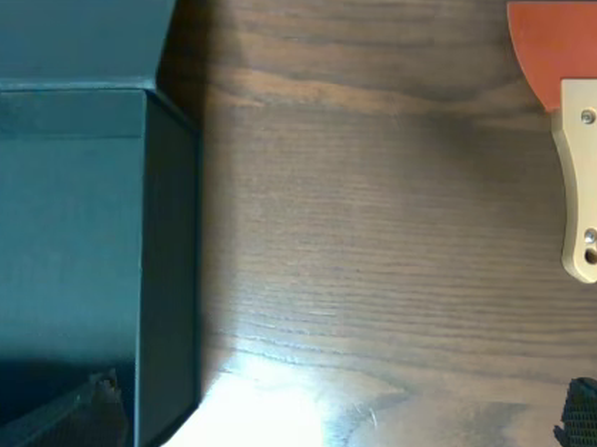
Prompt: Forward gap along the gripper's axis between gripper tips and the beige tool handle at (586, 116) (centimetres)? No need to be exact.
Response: 23 centimetres

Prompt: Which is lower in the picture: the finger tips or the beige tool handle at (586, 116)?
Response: the finger tips

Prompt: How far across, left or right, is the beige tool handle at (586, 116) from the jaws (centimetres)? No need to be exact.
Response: 15 centimetres right

